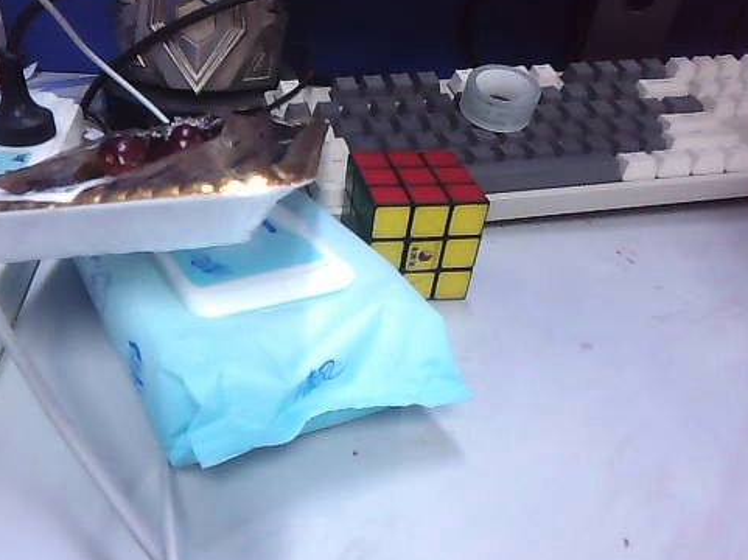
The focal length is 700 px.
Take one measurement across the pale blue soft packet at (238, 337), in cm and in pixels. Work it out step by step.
True size: about 11.2 cm
Edge pixels: (131, 370), (411, 286)
Size in the image = sqrt((411 - 131)^2 + (370 - 286)^2) = 292 px
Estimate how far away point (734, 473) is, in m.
0.271
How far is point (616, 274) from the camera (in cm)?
37.6
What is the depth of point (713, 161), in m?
0.426
